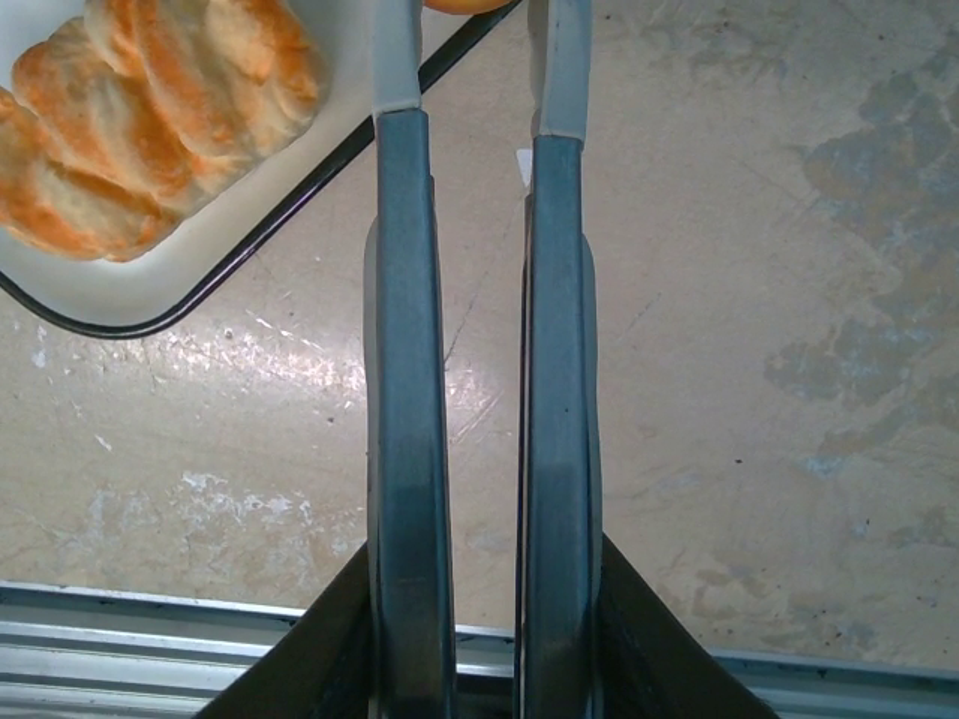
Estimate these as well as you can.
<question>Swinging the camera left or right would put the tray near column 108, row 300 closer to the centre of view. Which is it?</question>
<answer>left</answer>
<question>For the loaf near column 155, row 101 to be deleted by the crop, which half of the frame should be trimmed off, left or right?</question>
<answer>left</answer>
